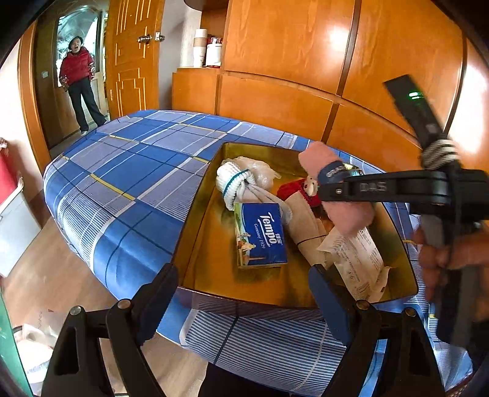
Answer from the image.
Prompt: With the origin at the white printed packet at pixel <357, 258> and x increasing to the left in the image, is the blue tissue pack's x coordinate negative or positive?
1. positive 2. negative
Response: 1. positive

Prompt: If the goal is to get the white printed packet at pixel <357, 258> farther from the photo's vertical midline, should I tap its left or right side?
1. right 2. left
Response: 2. left

